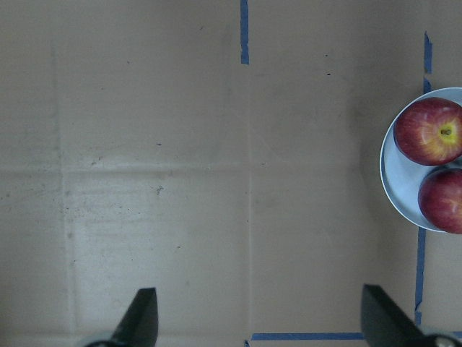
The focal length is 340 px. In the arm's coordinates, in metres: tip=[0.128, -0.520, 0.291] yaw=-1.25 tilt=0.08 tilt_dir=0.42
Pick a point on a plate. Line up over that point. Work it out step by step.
Plate: pixel (401, 175)
Where the gripper would land: (245, 212)
Offset right in the image ≈ 0.200 m
Offset up in the image ≈ 0.045 m
Image right, in the arm's axes = (cos(yaw), sin(yaw)) = (cos(-1.25), sin(-1.25)) = (0.315, -0.949)
Image up, in the arm's axes = (-sin(yaw), cos(yaw)) = (0.949, 0.315)
Move = offset right × image right + offset up × image up = 0.200 × (0.315, -0.949) + 0.045 × (0.949, 0.315) = (0.106, -0.176) m
Target = tip + move = (0.128, -0.520) + (0.106, -0.176) = (0.234, -0.696) m
Distance to move = √(0.106² + (-0.176)²) = 0.205 m
Lined up to begin with (within 0.02 m)? 0.205 ≥ 0.02, so no
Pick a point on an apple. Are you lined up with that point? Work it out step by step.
Apple: pixel (427, 129)
Where the gripper would land: (245, 212)
Offset right in the image ≈ 0.197 m
Offset up in the image ≈ 0.096 m
Image right, in the arm's axes = (cos(yaw), sin(yaw)) = (cos(-1.25), sin(-1.25)) = (0.315, -0.949)
Image up, in the arm's axes = (-sin(yaw), cos(yaw)) = (0.949, 0.315)
Move = offset right × image right + offset up × image up = 0.197 × (0.315, -0.949) + 0.096 × (0.949, 0.315) = (0.153, -0.157) m
Target = tip + move = (0.128, -0.520) + (0.153, -0.157) = (0.281, -0.677) m
Distance to move = √(0.153² + (-0.157)²) = 0.219 m
Lined up (within 0.02 m)? 0.219 ≥ 0.02, so no
